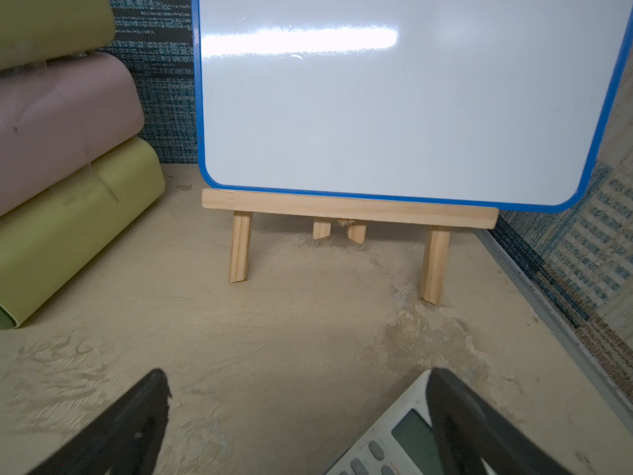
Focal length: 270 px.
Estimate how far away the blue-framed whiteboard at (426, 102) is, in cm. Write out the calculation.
Actual size: about 30.0 cm
Endpoints: (196, 102), (612, 102)
Apparent size = 612 - 196 = 416 px
Depth = focal length * actual size / apparent size = 270 * 30.0 / 416 = 19.5 cm
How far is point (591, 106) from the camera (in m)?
0.190
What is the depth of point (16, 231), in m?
0.196
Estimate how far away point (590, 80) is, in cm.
18.6
